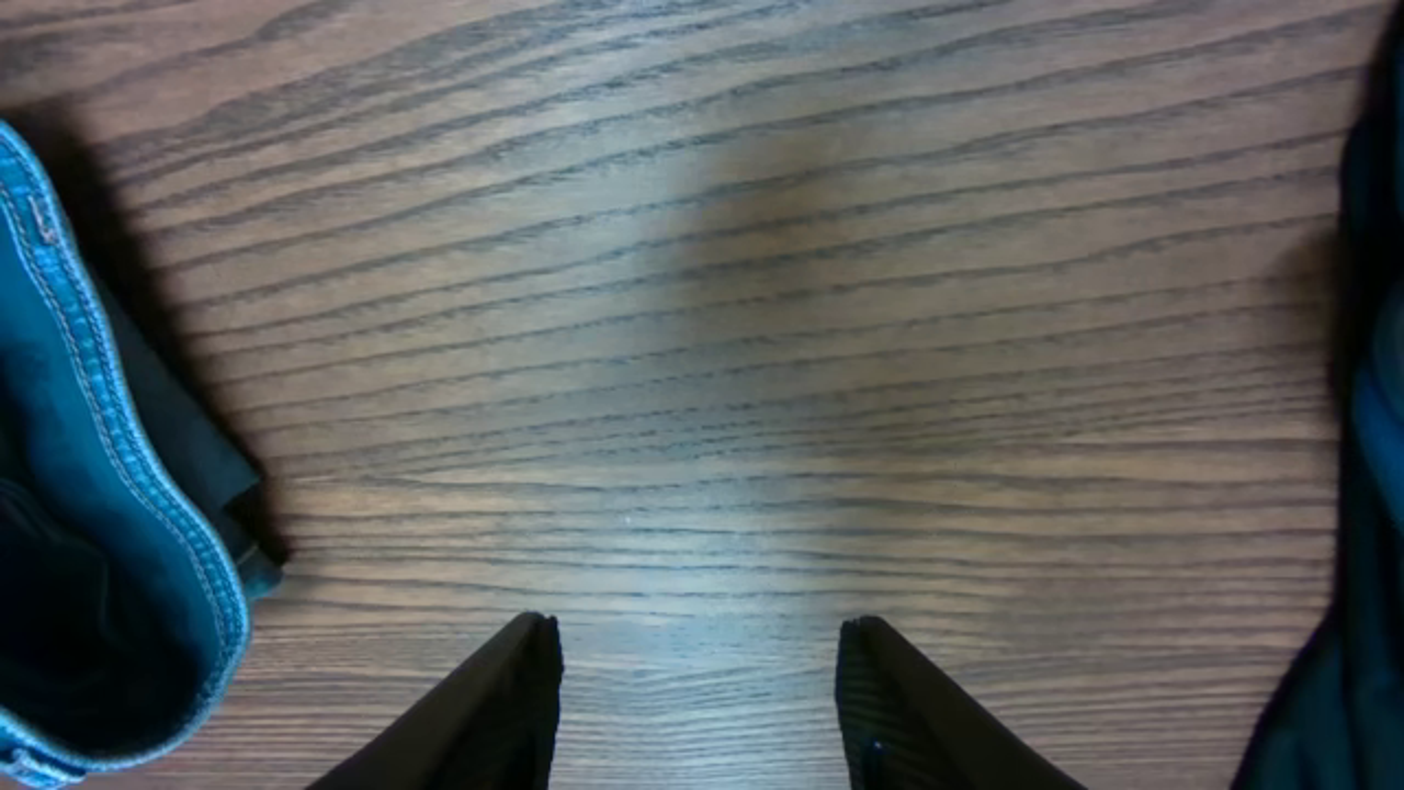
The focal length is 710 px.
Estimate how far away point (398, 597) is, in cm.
21.8
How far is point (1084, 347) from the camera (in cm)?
17.3
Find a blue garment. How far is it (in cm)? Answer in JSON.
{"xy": [132, 527], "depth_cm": 18.5}
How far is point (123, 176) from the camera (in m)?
0.175
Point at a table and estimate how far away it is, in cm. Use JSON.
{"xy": [768, 330], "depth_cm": 17.8}
